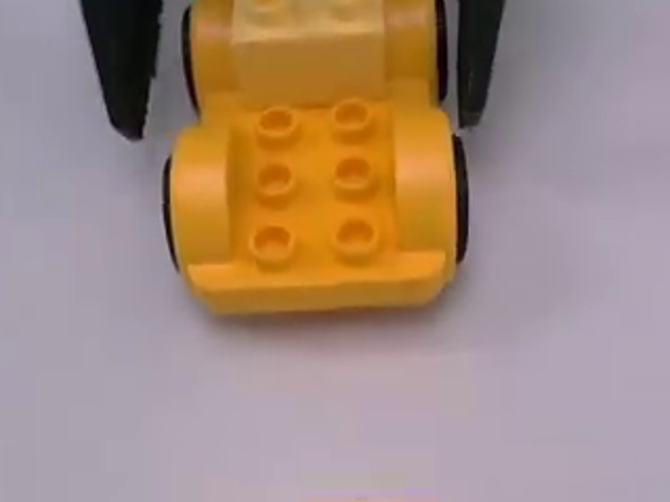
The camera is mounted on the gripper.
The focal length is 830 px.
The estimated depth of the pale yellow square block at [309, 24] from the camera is 18cm.
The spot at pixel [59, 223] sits 20cm from the camera.
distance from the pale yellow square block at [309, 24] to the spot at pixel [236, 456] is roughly 9cm
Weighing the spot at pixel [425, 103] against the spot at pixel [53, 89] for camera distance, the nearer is the spot at pixel [425, 103].
